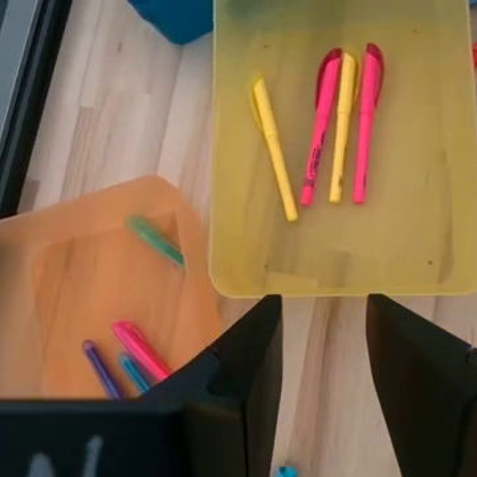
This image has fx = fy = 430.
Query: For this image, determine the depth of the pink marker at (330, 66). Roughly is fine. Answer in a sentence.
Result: The pink marker at (330, 66) lies at roughly 36 cm from the camera.
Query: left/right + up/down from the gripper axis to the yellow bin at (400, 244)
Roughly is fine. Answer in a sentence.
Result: The alignment correction needed for the yellow bin at (400, 244) in gripper coordinates is 8 cm right and 6 cm down.
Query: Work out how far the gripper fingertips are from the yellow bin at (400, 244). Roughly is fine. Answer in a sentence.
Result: Measured at the fingertips, my distance to the yellow bin at (400, 244) is 25 cm.
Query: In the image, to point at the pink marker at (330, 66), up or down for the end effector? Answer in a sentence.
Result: To be aimed dead at the pink marker at (330, 66), I should move in my camera view up.
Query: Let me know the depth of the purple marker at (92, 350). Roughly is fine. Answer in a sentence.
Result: The purple marker at (92, 350) lies at roughly 37 cm from the camera.
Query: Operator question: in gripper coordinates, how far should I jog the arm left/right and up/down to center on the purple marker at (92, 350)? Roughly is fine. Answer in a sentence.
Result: The alignment correction needed for the purple marker at (92, 350) in the gripper's frame is 18 cm left and 16 cm down.
